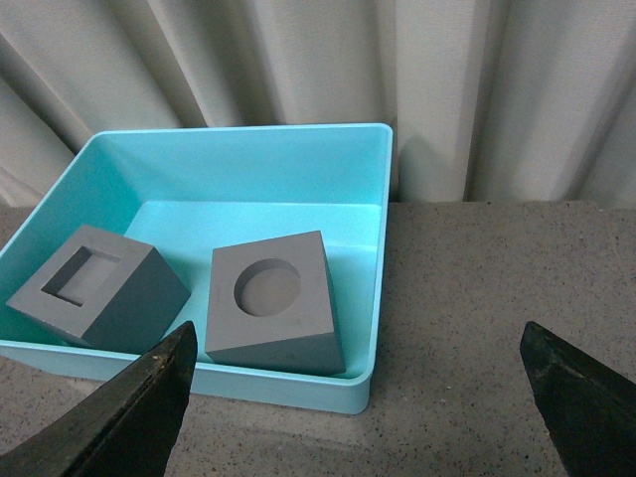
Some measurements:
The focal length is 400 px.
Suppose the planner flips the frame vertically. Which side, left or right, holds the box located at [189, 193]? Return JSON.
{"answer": "left"}
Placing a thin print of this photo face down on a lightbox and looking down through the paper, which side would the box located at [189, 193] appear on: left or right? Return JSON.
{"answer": "right"}
